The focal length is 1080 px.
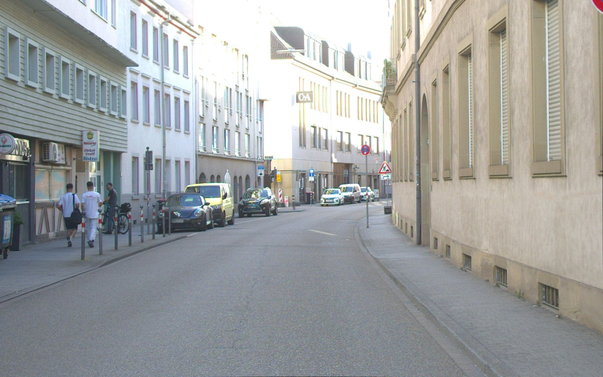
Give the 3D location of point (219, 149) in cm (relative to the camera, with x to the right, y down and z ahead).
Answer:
(-460, -202, 6140)

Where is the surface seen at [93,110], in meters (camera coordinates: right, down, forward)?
(-6.66, -2.37, 34.79)

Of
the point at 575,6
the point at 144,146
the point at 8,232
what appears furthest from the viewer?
the point at 144,146

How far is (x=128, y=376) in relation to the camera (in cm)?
886

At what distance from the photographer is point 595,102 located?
1116 cm

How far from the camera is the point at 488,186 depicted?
17517 millimetres

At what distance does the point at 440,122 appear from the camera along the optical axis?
84.1 ft

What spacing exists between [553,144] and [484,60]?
4.49 meters

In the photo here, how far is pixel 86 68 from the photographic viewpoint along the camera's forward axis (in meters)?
33.4

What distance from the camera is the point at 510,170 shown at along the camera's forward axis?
15405 millimetres

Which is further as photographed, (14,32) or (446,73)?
(14,32)

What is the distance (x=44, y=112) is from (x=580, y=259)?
1973 centimetres

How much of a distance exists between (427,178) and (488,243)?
11370 millimetres

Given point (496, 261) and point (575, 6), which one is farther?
point (496, 261)

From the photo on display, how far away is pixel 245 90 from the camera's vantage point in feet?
226

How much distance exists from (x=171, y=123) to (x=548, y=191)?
37.8 metres

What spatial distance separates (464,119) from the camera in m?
19.9

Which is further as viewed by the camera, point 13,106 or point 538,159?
point 13,106

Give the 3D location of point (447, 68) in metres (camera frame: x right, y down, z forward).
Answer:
(3.24, -2.53, 23.59)

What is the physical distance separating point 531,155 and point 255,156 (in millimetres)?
57824

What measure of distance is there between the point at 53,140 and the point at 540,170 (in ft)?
65.7

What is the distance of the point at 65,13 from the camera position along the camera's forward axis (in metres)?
29.4

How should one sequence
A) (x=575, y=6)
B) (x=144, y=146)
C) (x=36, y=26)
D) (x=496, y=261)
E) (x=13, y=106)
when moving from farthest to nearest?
(x=144, y=146), (x=36, y=26), (x=13, y=106), (x=496, y=261), (x=575, y=6)
